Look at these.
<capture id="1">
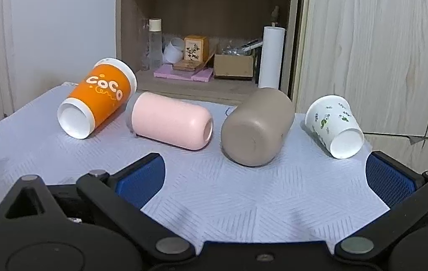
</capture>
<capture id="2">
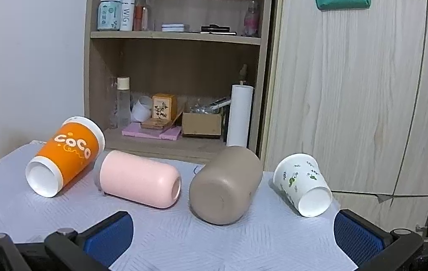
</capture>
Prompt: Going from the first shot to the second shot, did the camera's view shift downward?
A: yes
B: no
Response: B

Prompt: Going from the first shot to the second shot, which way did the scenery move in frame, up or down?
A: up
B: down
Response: B

